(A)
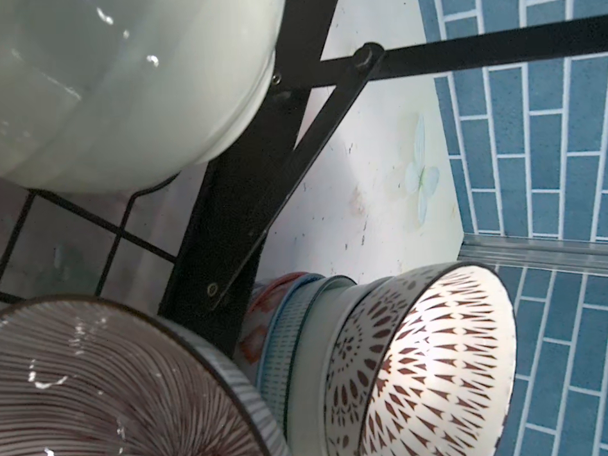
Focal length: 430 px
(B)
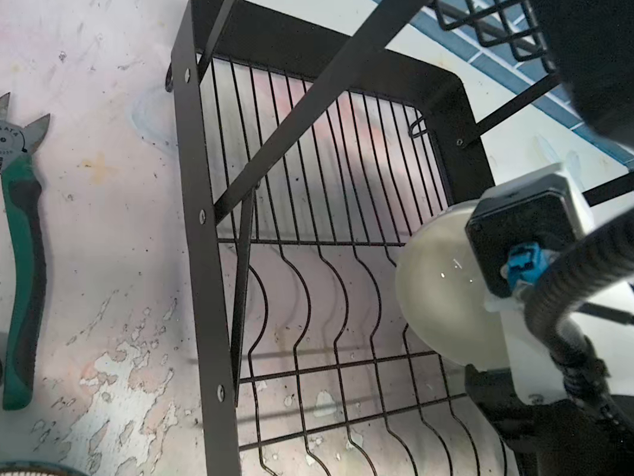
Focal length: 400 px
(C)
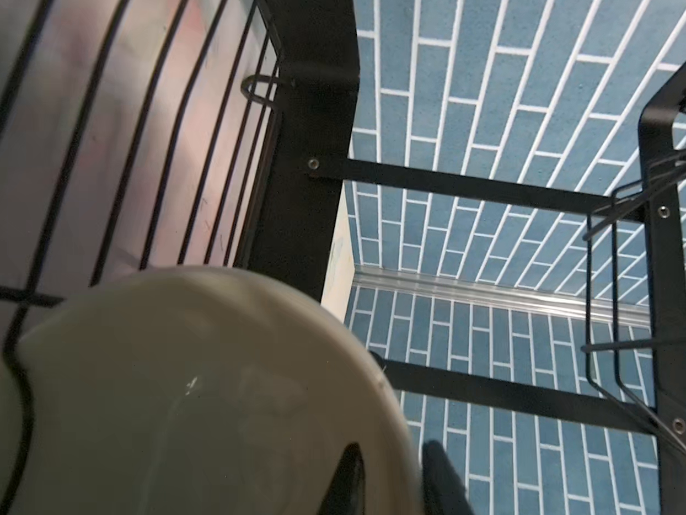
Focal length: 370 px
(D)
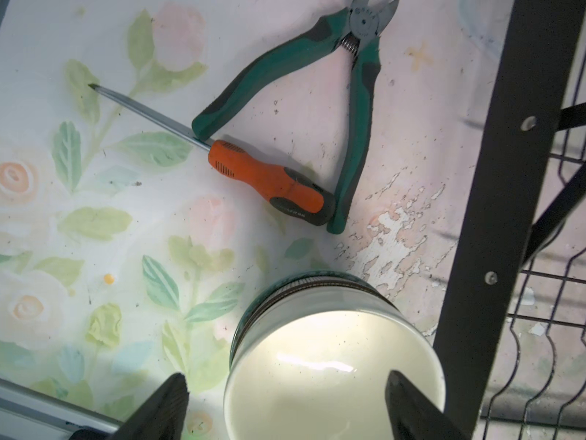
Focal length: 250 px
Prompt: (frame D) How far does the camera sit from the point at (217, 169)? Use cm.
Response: About 19.1 cm

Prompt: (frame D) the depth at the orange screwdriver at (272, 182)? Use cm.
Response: About 18.1 cm

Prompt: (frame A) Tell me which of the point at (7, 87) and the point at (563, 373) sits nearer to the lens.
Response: The point at (7, 87)

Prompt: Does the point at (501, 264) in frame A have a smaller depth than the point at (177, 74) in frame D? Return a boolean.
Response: False

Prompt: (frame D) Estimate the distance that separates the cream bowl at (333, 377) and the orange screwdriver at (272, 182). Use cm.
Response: About 13.3 cm

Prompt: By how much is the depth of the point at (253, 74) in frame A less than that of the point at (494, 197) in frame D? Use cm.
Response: 6.4 cm

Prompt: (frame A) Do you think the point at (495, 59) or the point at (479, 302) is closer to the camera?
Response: The point at (495, 59)

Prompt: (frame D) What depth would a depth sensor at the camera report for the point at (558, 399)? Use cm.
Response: About 25.1 cm

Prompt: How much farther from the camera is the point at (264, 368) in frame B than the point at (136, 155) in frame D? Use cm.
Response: 8.5 cm

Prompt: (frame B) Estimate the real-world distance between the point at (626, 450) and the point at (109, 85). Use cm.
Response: About 35.0 cm

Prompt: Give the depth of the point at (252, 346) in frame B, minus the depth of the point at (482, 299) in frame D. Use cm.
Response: 9.1 cm

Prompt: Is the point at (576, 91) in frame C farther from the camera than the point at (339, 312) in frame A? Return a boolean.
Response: True

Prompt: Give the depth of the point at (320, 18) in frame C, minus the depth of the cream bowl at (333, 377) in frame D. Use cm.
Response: 3.0 cm

